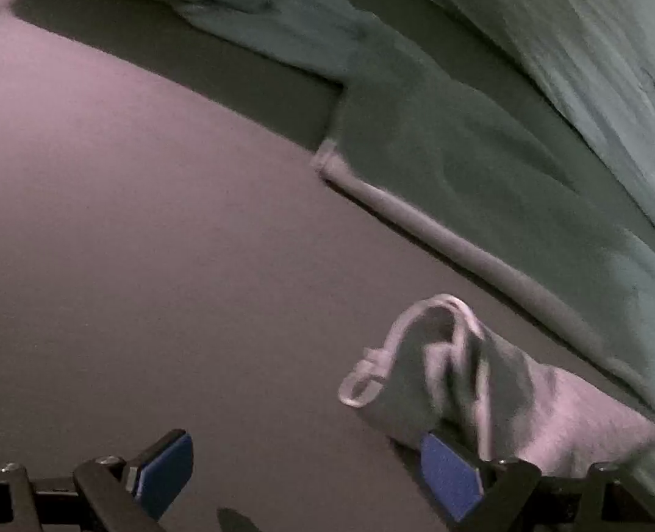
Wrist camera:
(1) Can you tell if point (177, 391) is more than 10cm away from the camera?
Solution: Yes.
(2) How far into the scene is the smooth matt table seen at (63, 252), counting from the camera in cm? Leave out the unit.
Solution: 19.5
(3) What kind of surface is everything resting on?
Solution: A plain, smooth, matt surface that looks greyish-purple.
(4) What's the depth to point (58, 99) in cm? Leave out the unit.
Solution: 23.3
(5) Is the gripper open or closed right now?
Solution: It is open.
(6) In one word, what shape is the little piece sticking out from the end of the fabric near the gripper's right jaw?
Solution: Loop
